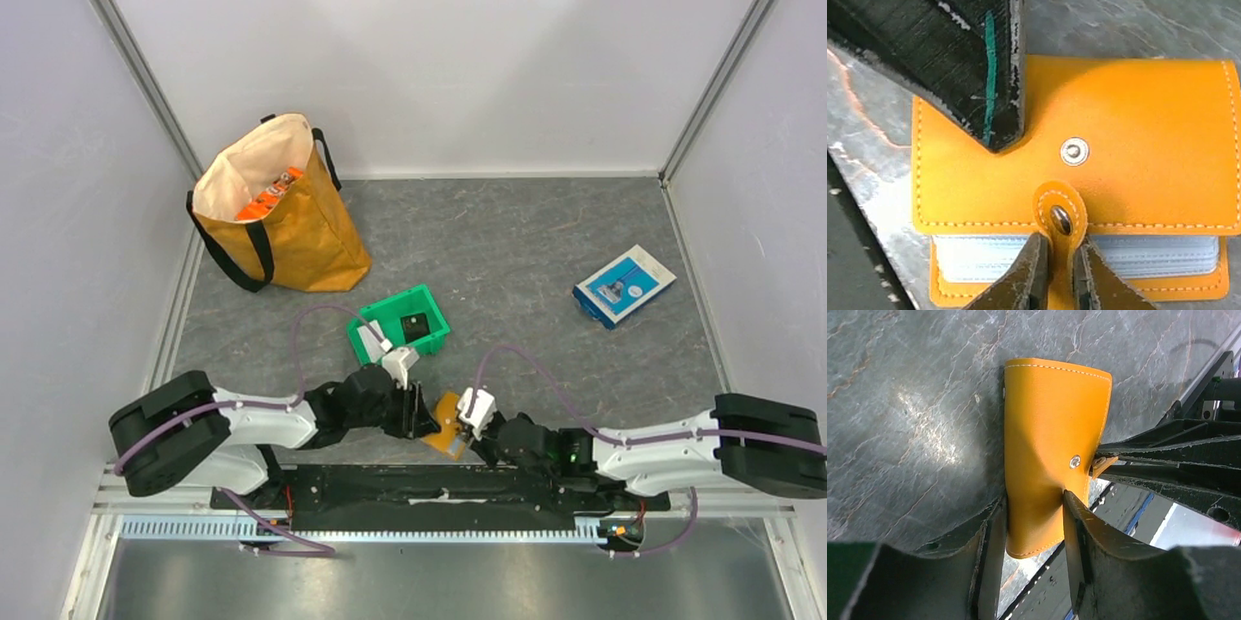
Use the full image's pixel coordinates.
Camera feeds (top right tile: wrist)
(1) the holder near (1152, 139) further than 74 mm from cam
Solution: Yes.
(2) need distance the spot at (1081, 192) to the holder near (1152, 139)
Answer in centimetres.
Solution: About 2.7 cm.
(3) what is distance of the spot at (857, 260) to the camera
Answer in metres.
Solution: About 0.165 m.
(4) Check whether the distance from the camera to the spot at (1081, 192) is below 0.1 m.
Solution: No.
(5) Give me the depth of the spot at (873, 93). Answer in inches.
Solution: About 7.1 in.
